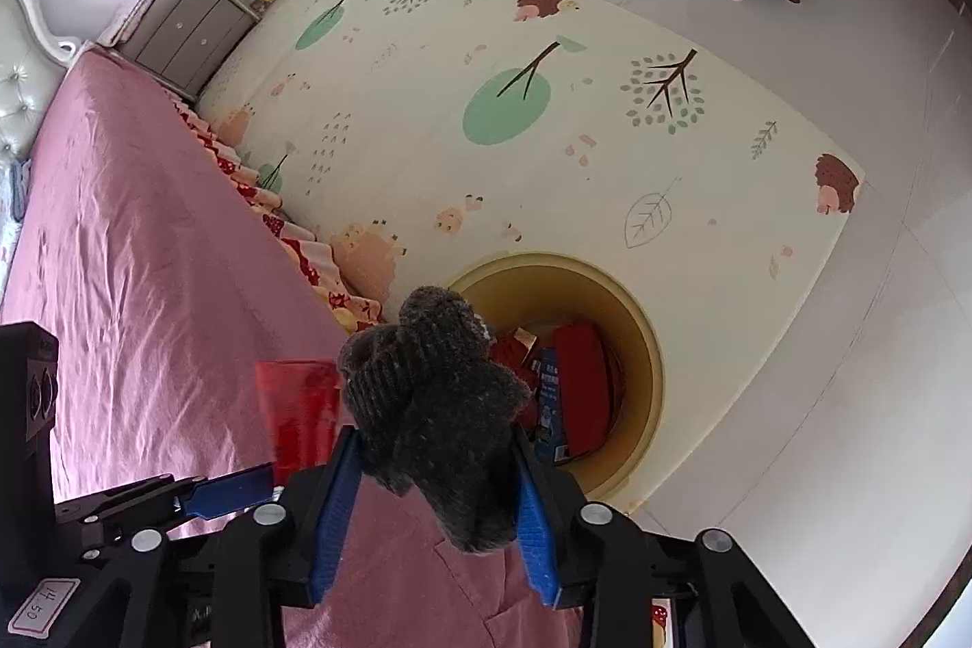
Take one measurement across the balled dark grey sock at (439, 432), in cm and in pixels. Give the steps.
True span ~ 5.0 cm
Endpoints: (373, 477), (518, 379)
Apparent span = sqrt((518 - 373)**2 + (477 - 379)**2) = 175 px
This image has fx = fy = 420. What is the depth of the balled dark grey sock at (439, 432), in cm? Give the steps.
Depth = focal length * true span / apparent span = 420 * 5.0 / 175 = 12.0 cm
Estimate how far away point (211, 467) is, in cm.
27.5
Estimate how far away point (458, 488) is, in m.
0.105
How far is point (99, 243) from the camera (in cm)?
41.6
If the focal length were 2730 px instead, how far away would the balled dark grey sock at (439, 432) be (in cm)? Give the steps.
Depth = focal length * true span / apparent span = 2730 * 5.0 / 175 = 78.0 cm
